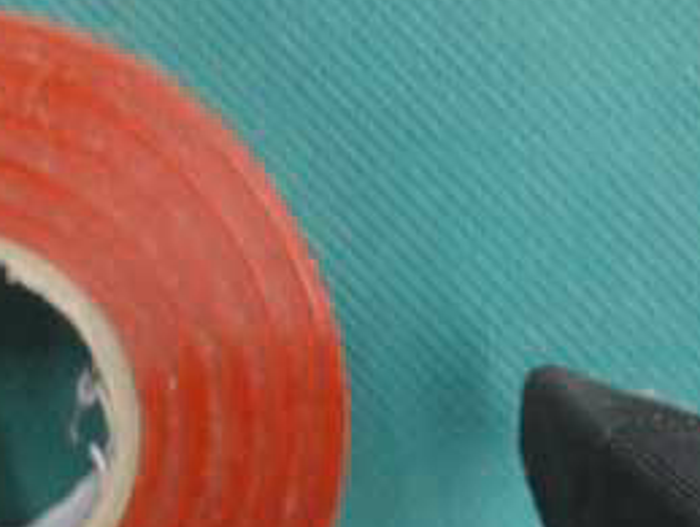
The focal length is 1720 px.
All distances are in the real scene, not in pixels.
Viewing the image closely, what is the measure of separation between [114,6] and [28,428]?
1.70 inches

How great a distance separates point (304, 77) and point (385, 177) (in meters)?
0.013

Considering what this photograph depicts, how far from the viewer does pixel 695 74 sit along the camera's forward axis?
178mm

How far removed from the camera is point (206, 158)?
154 millimetres

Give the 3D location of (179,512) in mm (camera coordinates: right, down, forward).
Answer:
(-16, 23, 158)

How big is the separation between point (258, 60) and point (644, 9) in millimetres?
39

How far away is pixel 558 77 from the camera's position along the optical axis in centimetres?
17.6

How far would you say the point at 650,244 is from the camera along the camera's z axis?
18.0 centimetres

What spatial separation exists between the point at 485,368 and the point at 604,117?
0.028 meters

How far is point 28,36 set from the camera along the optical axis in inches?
5.97

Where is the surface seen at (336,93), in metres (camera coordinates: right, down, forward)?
(-0.001, -0.017, 0.174)

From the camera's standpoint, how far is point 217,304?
15.6 cm

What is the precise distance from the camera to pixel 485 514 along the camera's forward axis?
7.13 inches

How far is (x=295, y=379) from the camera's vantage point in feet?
0.516

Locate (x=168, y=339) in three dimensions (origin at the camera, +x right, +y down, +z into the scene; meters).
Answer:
(-0.016, 0.007, 0.156)

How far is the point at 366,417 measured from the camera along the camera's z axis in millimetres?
178
